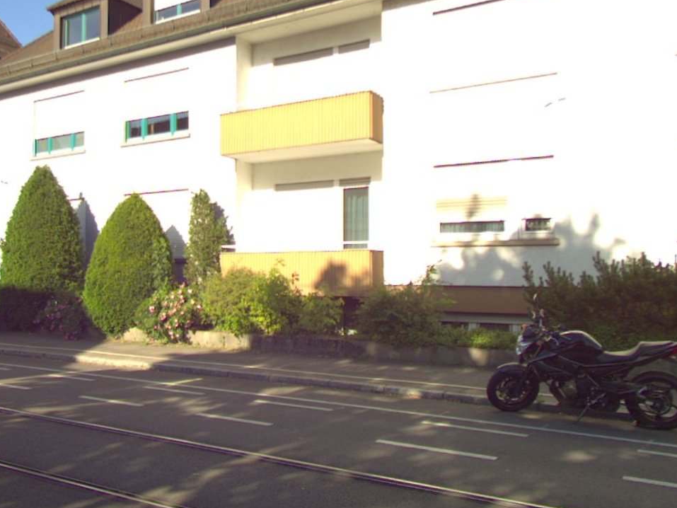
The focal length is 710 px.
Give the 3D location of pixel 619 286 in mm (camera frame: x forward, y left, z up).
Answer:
(11292, -3998, -461)

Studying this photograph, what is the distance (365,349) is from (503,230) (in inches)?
138

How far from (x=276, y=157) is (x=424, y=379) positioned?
7.30 metres

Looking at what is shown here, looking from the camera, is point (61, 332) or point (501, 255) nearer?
point (501, 255)

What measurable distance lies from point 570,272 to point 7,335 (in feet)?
41.4

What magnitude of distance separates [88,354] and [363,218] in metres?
6.75

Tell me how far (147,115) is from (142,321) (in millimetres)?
5875

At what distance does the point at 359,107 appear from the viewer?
14327 mm

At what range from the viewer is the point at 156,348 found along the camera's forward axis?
14.0 metres

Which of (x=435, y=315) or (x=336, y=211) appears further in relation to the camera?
(x=336, y=211)

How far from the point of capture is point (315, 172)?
53.5 feet

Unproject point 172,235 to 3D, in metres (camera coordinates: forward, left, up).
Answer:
(17.28, 4.15, 0.44)

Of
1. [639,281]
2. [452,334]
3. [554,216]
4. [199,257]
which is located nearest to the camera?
[639,281]

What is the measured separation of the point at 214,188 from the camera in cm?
1665

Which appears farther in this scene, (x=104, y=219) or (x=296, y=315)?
(x=104, y=219)

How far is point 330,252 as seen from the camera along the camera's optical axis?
571 inches

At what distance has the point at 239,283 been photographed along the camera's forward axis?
46.5 feet

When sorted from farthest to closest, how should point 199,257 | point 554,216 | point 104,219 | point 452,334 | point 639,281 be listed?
1. point 104,219
2. point 199,257
3. point 554,216
4. point 452,334
5. point 639,281

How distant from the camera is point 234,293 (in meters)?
13.9

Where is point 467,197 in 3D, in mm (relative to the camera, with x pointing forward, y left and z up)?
(14220, -2388, 1037)

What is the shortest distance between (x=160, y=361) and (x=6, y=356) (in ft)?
12.1

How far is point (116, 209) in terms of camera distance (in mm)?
18044

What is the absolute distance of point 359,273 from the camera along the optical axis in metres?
14.3
